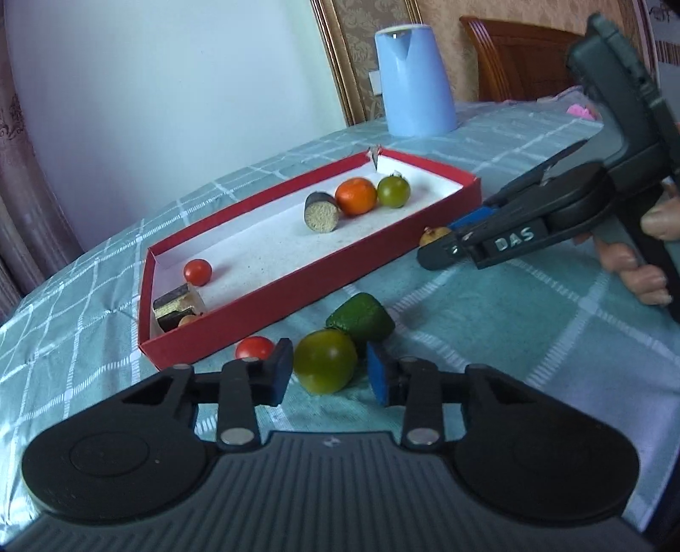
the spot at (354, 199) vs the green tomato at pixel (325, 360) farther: The spot at (354, 199)
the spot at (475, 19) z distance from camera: 91 cm
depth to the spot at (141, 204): 108 cm
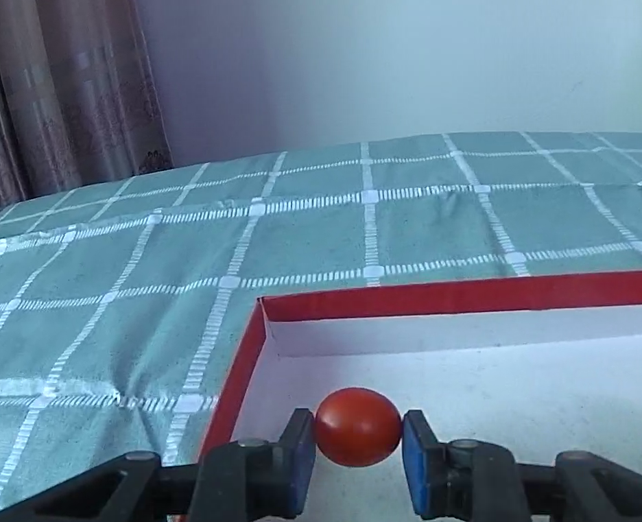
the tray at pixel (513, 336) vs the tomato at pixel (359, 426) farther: The tray
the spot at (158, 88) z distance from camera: 119 cm
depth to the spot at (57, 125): 87 cm
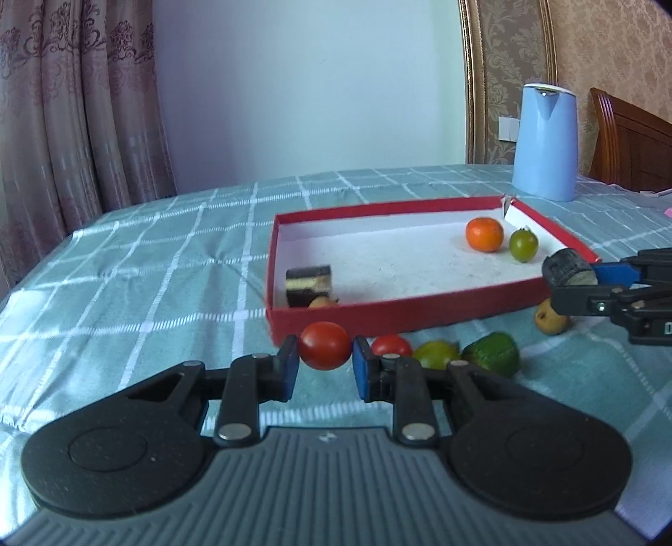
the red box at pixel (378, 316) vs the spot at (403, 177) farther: The spot at (403, 177)
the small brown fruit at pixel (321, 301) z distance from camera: 22 cm
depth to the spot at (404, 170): 68 cm
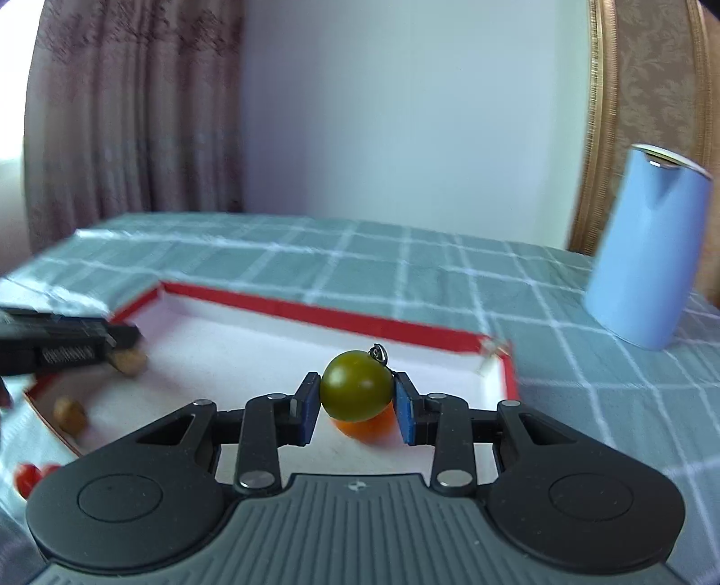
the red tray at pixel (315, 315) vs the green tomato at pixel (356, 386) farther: The red tray
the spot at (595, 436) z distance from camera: 19 cm
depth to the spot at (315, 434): 20 cm
